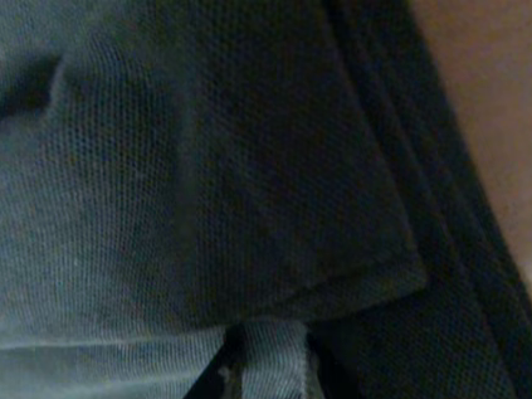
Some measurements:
For the jaws to reach the black fabric at (182,214), they need to travel 1.8 centimeters left, 3.9 centimeters up and 0.4 centimeters forward.
